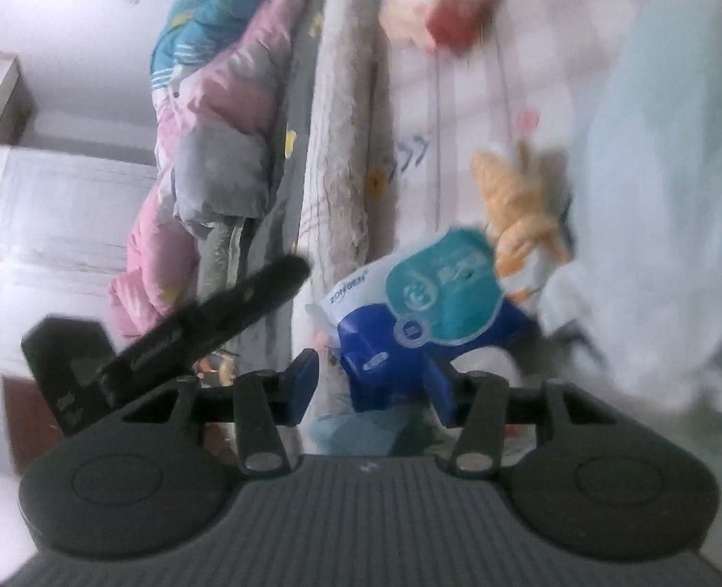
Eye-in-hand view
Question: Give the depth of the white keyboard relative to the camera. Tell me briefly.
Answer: This photo doesn't show any white keyboard.

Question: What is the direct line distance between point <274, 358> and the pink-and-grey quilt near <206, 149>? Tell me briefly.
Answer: Roughly 406 mm.

